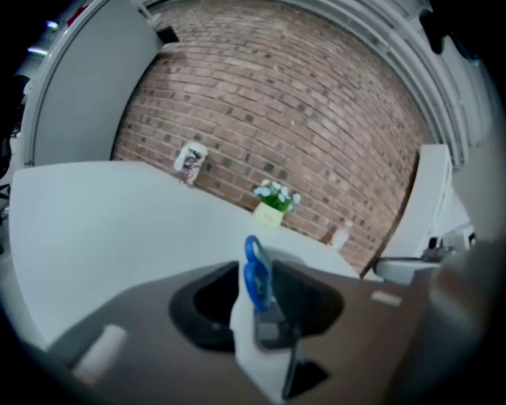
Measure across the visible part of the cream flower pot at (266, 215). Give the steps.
Real size ≈ 12.0 cm
Edges: (255, 209), (280, 222)
Size in the image = √((280 - 255)² + (222 - 209)²) = 28 px
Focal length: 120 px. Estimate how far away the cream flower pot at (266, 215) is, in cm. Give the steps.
Distance = focal length × real size / size in the image = 120 × 12.0 / 28 = 51.4 cm
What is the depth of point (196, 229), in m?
0.27
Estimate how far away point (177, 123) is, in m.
0.47
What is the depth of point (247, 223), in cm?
43.4
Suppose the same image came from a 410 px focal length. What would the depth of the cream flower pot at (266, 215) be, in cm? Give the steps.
Distance = focal length × real size / size in the image = 410 × 12.0 / 28 = 175.7 cm
